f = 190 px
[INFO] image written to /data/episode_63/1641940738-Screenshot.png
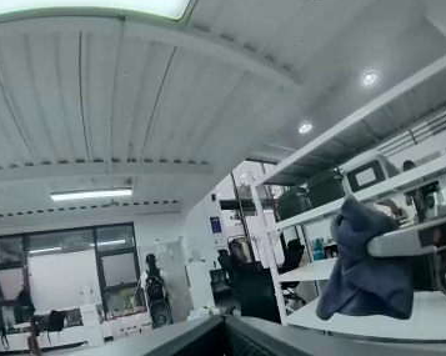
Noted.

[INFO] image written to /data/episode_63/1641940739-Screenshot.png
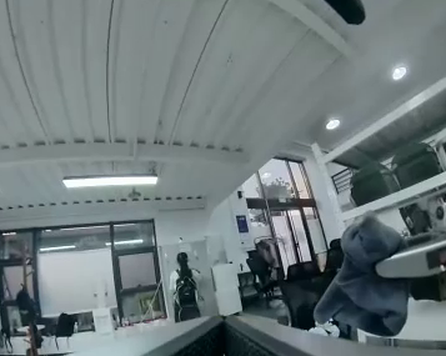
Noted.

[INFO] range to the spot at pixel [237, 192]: 5.20 m
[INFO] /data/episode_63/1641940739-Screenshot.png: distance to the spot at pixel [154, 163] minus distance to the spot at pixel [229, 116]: 0.49 m
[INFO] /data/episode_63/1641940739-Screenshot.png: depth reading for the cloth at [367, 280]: 0.17 m
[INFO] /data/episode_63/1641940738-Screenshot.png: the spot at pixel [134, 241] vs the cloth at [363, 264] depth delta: 3.95 m
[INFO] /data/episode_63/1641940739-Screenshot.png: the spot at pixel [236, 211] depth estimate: 4.87 m
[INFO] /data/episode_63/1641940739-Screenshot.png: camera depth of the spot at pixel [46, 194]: 2.60 m
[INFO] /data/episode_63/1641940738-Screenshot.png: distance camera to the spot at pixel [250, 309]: 1.82 m
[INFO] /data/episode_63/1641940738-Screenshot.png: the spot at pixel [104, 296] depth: 3.21 m
